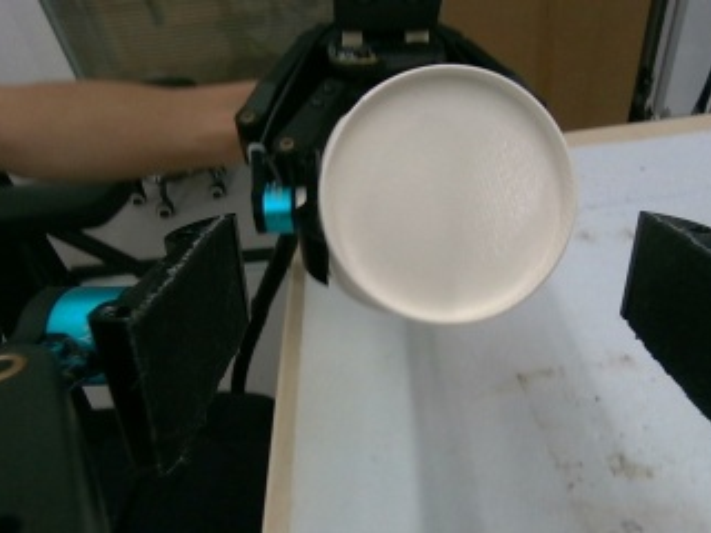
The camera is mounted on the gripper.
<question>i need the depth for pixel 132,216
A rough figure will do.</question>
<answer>The depth is 208 cm.</answer>
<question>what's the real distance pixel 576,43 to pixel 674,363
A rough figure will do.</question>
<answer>Around 203 cm.</answer>
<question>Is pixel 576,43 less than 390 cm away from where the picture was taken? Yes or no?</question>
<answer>Yes</answer>
